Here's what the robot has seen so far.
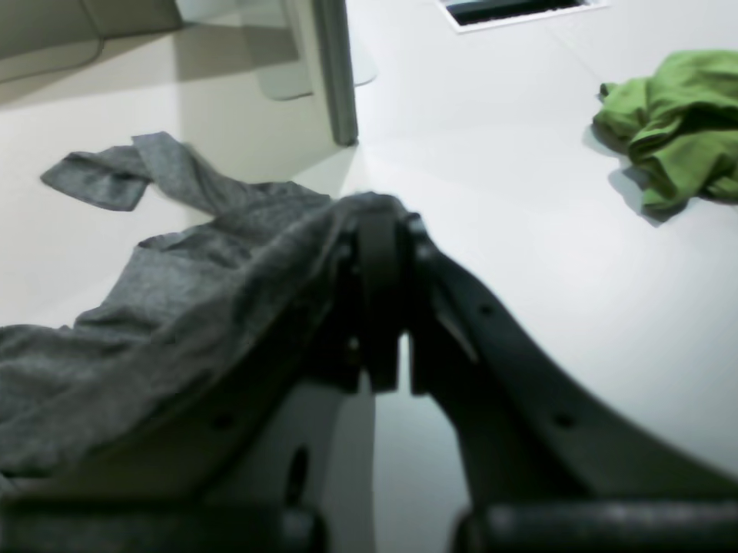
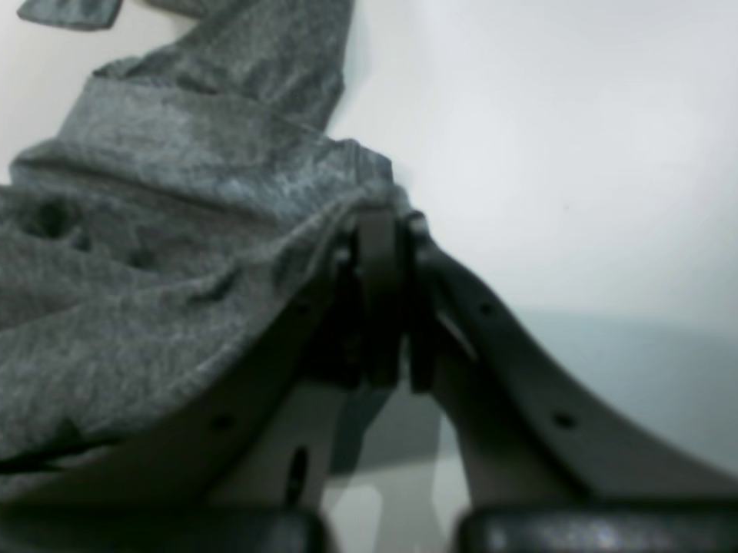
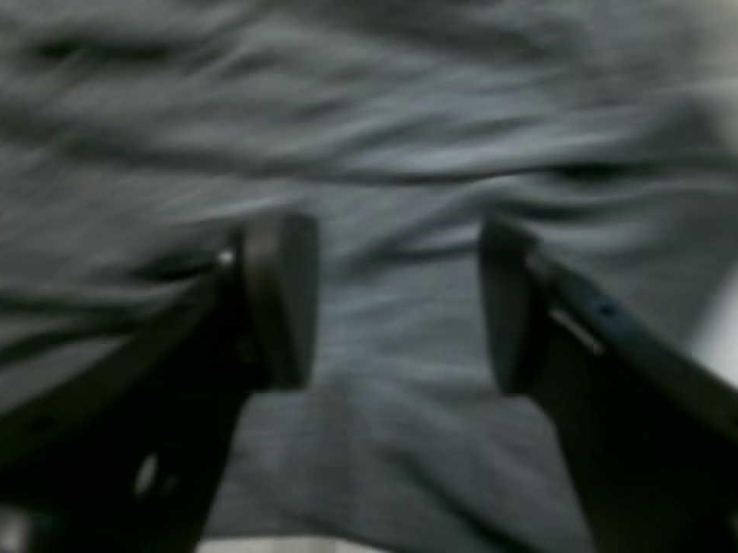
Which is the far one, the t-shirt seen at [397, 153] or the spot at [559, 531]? t-shirt seen at [397, 153]
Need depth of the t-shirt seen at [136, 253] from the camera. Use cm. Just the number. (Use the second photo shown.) 20.4
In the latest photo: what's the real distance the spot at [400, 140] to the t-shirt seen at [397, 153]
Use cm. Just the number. 0.8
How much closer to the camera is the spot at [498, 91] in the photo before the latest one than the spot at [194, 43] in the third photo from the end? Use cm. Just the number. 34.5
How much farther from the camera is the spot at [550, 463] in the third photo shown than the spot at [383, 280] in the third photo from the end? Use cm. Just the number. 8.6
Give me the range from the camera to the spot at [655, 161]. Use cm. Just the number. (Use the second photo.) 19.8
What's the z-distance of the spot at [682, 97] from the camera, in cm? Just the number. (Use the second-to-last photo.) 20.9
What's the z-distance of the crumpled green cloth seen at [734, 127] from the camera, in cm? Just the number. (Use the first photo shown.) 36.0
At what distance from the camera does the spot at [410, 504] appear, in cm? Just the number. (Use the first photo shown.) 24.6
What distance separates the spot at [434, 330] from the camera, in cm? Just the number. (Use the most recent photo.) 19.3
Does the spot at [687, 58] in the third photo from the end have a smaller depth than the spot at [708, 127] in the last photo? No
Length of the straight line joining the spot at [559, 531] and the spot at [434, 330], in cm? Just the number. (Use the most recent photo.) 9.9
